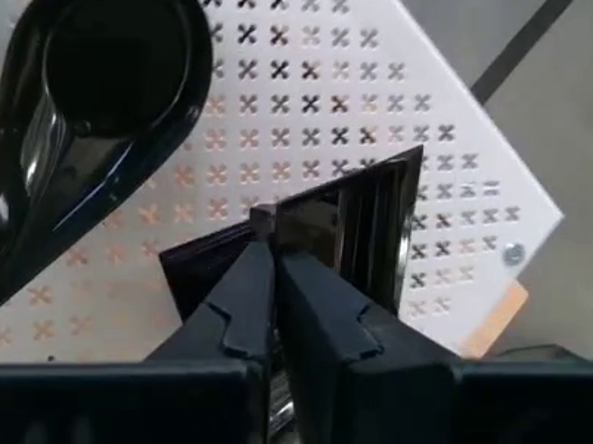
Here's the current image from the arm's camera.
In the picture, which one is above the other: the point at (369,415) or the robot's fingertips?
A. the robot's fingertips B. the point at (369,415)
A
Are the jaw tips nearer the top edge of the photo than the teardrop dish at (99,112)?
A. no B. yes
A
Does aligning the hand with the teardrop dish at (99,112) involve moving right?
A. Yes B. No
B
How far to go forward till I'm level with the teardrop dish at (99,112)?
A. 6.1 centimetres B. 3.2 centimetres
B
